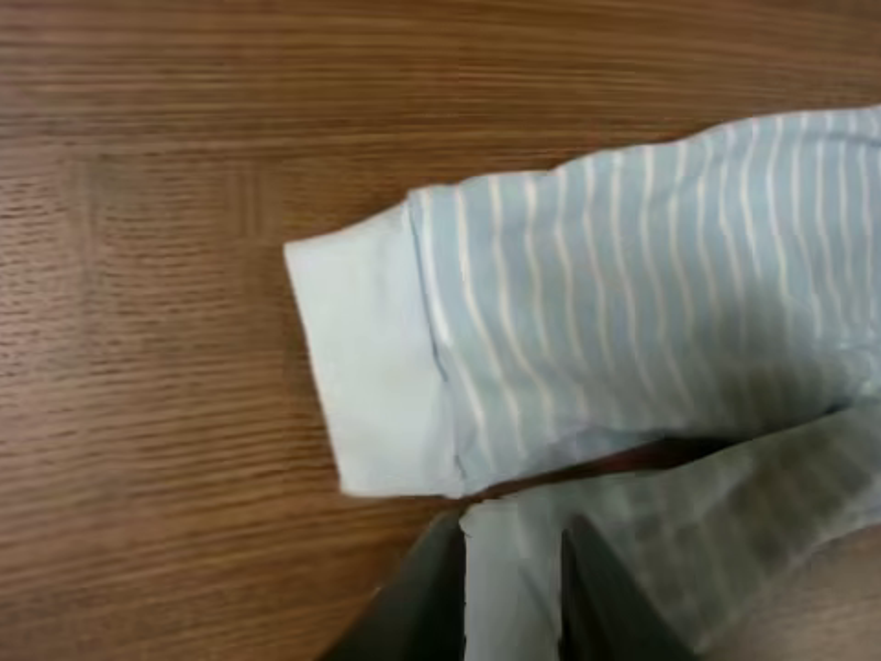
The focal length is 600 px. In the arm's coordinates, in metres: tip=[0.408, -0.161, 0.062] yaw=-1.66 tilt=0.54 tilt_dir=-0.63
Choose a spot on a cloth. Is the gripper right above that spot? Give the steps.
Cloth: pixel (801, 281)
Where the gripper would land: (441, 457)
Gap right in the picture ≈ 0.118 m
Gap up in the picture ≈ 0.051 m
Picture right, in the arm's axes = (cos(yaw), sin(yaw)) = (cos(-1.66), sin(-1.66)) = (-0.089, -0.996)
Picture up, in the arm's axes = (-sin(yaw), cos(yaw)) = (0.996, -0.089)
Move = gap right * picture right + gap up * picture up = 0.118 * (-0.089, -0.996) + 0.051 * (0.996, -0.089) = (0.040, -0.122) m
New position = tip + move = (0.408, -0.161) + (0.040, -0.122) = (0.448, -0.283) m
Length of the move = sqrt(0.040^2 + (-0.122)^2) = 0.128 m
Lined up (within 0.02 m)? 0.128 >= 0.02, so no
